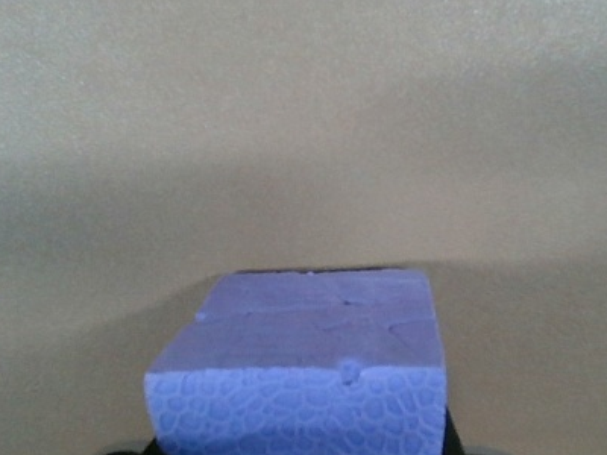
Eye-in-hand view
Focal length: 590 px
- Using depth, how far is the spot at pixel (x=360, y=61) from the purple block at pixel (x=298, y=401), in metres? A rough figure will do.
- About 0.09 m
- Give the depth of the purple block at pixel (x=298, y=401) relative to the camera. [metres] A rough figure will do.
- About 0.11 m
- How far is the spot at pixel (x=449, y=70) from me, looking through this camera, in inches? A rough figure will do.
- About 6 in
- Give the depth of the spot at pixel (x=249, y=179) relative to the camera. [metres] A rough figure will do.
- About 0.17 m
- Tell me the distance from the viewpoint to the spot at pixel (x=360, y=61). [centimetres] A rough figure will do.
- About 16 cm
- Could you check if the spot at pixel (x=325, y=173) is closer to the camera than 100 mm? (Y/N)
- N
